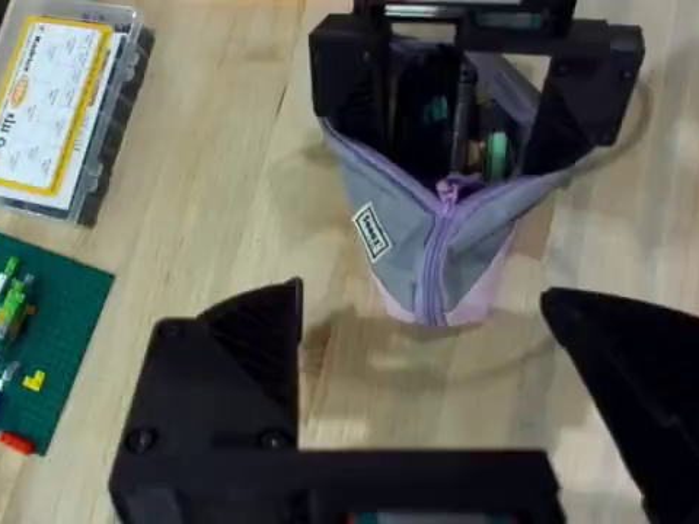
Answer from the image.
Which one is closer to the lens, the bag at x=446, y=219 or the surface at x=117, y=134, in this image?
the bag at x=446, y=219
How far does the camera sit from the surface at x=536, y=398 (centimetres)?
37.8 cm
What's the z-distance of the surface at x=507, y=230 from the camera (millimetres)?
368 mm
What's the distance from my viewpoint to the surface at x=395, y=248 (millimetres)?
352 mm
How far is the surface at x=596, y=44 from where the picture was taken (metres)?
0.271 m
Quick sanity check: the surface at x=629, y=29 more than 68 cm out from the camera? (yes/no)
no
